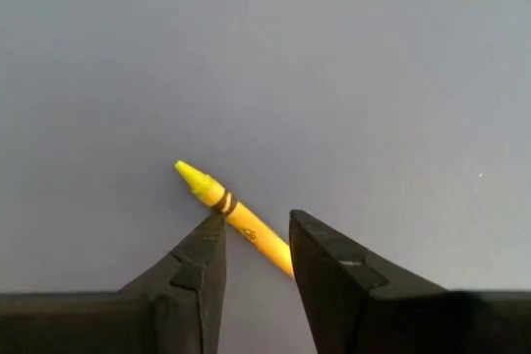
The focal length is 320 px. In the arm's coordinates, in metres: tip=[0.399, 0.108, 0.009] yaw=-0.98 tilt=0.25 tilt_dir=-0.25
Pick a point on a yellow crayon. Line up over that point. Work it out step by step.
Yellow crayon: at (236, 221)
Spot straight below the gripper: (246, 220)
Gap right in the image: about -0.004 m
Gap up in the image: about 0.000 m
Image right, in the arm's axes = (cos(yaw), sin(yaw)) = (cos(-0.98), sin(-0.98)) = (0.557, -0.830)
Image up, in the arm's axes = (-sin(yaw), cos(yaw)) = (0.830, 0.557)
Move = gap right * image right + gap up * image up = -0.004 * (0.557, -0.830) + 0.000 * (0.830, 0.557) = (-0.002, 0.003) m
Target = tip + move = (0.399, 0.108) + (-0.002, 0.003) = (0.397, 0.111) m
Length of the move = sqrt((-0.002)^2 + 0.003^2) = 0.004 m
Lined up before moving (within 0.02 m)? 0.004 < 0.02, so yes
